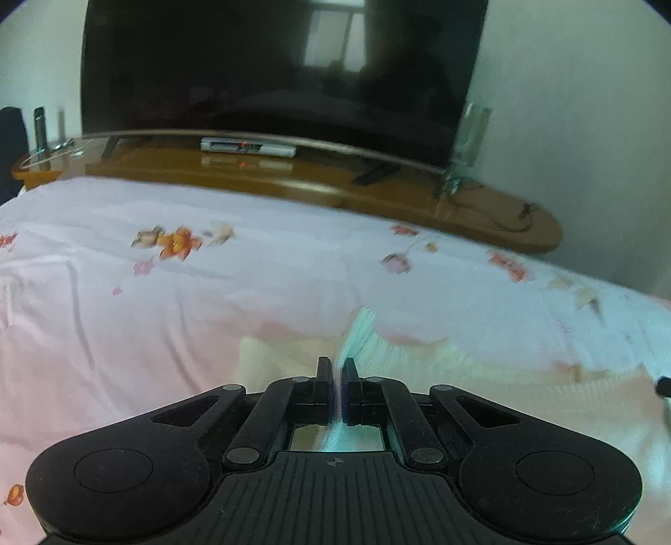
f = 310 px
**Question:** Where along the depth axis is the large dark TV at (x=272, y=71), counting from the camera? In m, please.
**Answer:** 0.639 m

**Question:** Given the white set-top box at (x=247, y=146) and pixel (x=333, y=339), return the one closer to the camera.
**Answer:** Pixel (x=333, y=339)

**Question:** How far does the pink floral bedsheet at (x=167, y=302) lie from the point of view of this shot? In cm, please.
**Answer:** 21.5 cm

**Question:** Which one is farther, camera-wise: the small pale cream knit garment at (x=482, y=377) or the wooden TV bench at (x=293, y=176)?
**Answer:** The wooden TV bench

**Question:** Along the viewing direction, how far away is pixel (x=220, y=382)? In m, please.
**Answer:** 0.175 m

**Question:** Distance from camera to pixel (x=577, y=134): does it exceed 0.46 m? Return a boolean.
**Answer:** True

